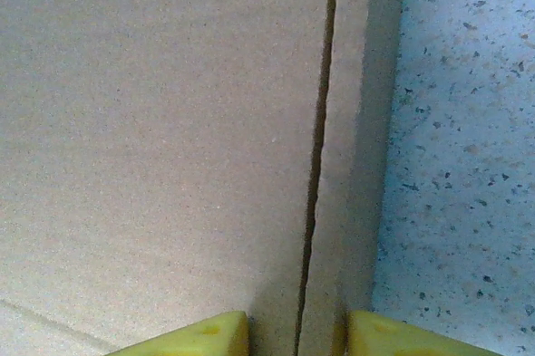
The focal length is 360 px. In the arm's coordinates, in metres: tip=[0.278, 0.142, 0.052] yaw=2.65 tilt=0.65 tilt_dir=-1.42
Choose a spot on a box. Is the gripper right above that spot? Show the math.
Box: at (194, 139)
Going straight down, the gripper lands at: (296, 329)
Offset right in the picture: about -0.037 m
Offset up in the picture: about 0.055 m
Picture right, in the arm's axes = (cos(yaw), sin(yaw)) = (cos(2.65), sin(2.65)) = (-0.882, 0.472)
Picture up, in the arm's axes = (-sin(yaw), cos(yaw)) = (-0.472, -0.882)
Move = offset right * picture right + offset up * picture up = -0.037 * (-0.882, 0.472) + 0.055 * (-0.472, -0.882) = (0.007, -0.066) m
Goal = tip + move = (0.278, 0.142) + (0.007, -0.066) = (0.285, 0.076) m
Distance to move = sqrt(0.007^2 + (-0.066)^2) = 0.066 m
Lined up (within 0.02 m)? 0.066 >= 0.02, so no
